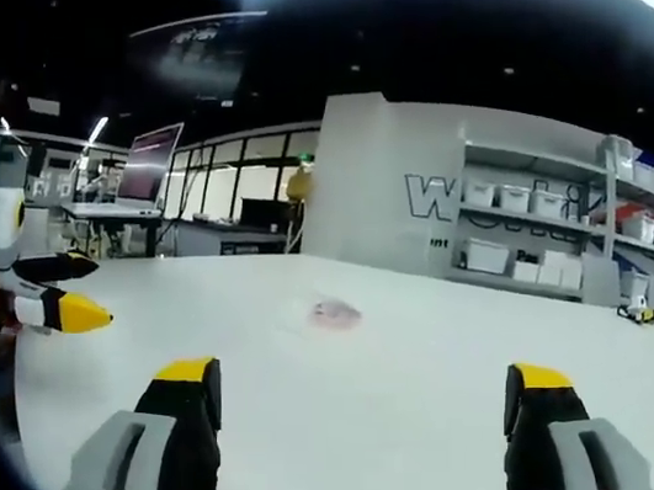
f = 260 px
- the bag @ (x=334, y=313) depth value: 0.43 m.
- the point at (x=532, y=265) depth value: 1.77 m.
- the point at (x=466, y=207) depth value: 1.97 m.
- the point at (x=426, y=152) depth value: 2.63 m.
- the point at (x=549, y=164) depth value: 1.71 m.
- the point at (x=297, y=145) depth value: 3.95 m.
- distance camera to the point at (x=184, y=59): 0.55 m.
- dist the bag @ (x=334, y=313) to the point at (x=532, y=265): 2.24 m.
